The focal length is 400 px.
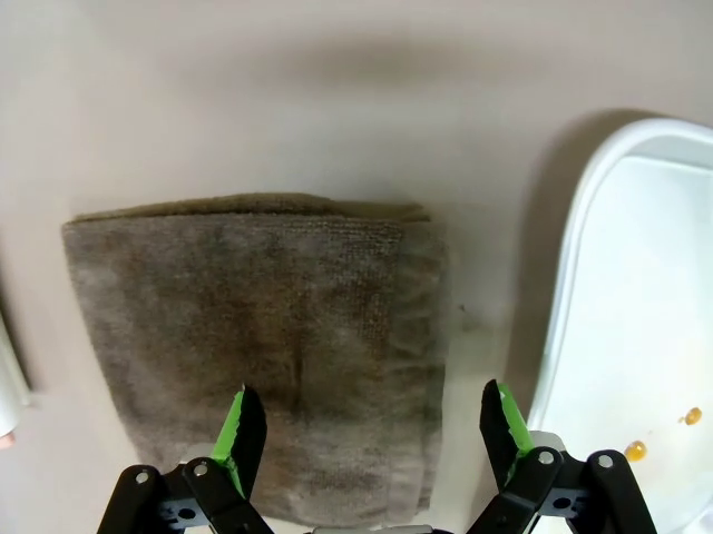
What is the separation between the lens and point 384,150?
144 mm

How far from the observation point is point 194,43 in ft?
0.429

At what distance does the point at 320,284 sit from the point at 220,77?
0.290 ft

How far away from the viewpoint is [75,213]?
0.154 meters

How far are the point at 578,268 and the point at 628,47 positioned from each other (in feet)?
0.329

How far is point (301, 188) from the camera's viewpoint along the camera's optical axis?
0.492 ft

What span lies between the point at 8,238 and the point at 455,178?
224 millimetres

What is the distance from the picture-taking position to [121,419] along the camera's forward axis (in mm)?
184

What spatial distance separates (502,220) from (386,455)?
11.5 centimetres

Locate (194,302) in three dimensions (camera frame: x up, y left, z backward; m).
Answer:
(-0.011, 0.066, -0.157)

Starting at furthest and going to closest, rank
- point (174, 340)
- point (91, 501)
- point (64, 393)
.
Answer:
point (91, 501) > point (64, 393) > point (174, 340)

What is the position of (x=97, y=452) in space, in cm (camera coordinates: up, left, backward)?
(-11.4, 16.8, -20.8)

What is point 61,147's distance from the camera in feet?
0.472

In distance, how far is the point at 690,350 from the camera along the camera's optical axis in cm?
17.0

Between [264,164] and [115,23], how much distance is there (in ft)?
0.313

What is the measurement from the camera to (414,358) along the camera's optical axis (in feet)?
0.520

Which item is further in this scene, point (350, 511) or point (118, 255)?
point (350, 511)

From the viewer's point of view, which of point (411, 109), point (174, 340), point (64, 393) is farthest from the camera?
point (64, 393)

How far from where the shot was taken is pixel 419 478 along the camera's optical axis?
17.7 centimetres

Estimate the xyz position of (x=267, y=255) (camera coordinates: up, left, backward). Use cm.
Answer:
(0.8, 3.3, -14.7)

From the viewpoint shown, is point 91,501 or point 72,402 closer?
point 72,402

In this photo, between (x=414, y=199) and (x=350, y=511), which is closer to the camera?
(x=414, y=199)

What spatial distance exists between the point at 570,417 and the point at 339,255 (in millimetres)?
148
